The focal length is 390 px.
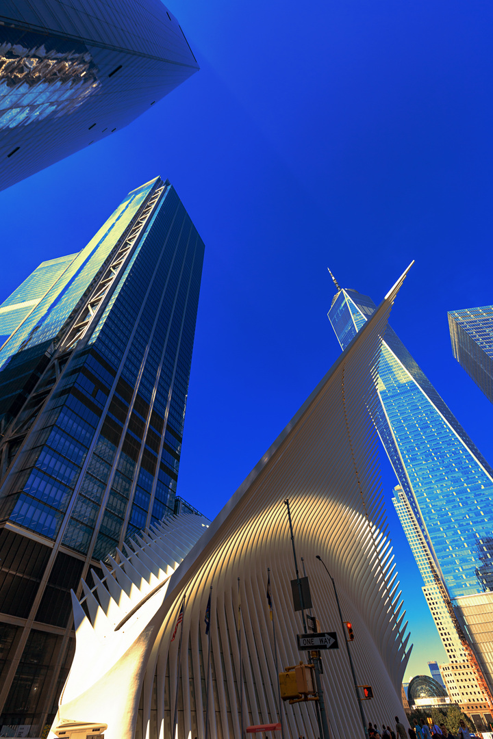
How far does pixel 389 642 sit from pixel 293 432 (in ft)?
84.0

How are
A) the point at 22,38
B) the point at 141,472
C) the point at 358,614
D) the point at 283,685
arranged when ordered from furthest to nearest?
the point at 141,472, the point at 358,614, the point at 22,38, the point at 283,685

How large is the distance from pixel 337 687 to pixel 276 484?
14.2 m

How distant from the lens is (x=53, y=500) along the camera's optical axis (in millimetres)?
48250

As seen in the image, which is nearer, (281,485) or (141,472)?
(281,485)

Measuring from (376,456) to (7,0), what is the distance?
39.1 metres

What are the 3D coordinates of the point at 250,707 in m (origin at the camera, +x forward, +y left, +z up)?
(20.23, -0.20, -17.57)

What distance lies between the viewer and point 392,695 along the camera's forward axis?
30.4m

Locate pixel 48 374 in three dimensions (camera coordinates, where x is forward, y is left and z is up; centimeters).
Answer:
(6900, 3514, -91)

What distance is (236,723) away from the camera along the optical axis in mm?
19016

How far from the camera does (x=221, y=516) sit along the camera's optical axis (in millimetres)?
18234

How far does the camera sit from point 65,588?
148 ft

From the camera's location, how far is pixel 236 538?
73.4 ft

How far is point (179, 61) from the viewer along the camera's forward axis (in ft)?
189

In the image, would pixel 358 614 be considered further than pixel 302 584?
Yes

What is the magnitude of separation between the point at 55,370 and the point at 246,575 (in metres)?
57.3

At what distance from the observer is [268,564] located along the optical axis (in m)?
25.9

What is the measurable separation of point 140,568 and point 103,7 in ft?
141

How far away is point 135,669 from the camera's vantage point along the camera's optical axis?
16.1m

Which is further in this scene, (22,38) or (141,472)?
(141,472)

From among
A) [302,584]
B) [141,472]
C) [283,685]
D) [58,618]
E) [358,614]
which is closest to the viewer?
[283,685]

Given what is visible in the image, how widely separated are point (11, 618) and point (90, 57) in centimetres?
5204

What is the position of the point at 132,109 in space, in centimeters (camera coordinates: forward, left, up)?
(5762, 1688, 3847)
